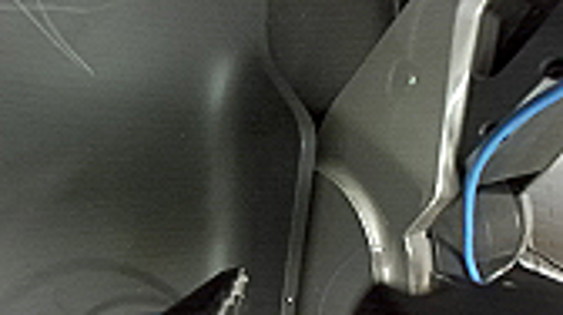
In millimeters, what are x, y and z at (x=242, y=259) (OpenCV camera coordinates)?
(-20, 55, 177)

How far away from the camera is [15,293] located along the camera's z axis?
0.126 metres

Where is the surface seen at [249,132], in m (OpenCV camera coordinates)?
(-0.015, -0.018, 0.165)

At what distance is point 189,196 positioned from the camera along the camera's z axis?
16.4 cm

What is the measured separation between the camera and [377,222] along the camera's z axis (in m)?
0.139

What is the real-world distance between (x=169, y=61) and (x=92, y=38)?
34 millimetres

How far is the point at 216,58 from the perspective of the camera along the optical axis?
0.541 ft

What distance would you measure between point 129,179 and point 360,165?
11.4 centimetres

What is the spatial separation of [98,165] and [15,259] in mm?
50

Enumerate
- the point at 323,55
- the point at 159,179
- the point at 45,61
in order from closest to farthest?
the point at 45,61 → the point at 159,179 → the point at 323,55

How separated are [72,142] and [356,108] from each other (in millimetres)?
134

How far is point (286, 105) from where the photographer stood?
15.6 centimetres

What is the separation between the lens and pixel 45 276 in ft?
0.432

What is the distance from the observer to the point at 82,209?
0.137m

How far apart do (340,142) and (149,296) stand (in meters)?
0.130

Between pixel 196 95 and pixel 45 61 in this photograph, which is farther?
pixel 196 95

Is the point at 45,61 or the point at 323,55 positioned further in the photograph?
the point at 323,55

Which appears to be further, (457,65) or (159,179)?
(159,179)

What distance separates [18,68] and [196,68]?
0.074 metres

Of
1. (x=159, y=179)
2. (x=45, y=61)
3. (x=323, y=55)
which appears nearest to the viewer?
(x=45, y=61)

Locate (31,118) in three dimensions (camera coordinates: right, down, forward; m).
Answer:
(-0.101, -0.019, 0.123)

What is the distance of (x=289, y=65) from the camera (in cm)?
23.1

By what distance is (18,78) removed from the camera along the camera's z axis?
119 millimetres
